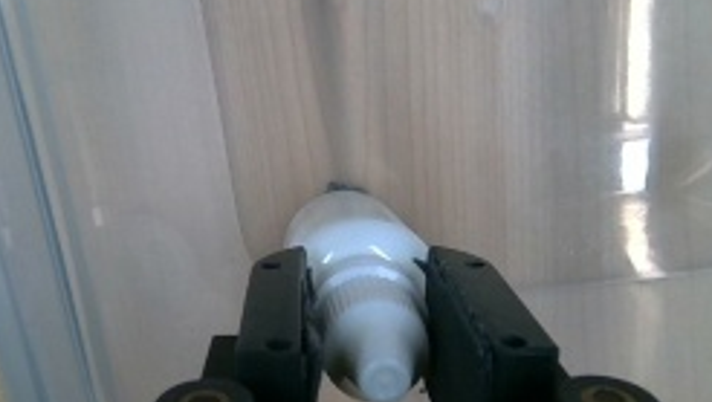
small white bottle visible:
yes
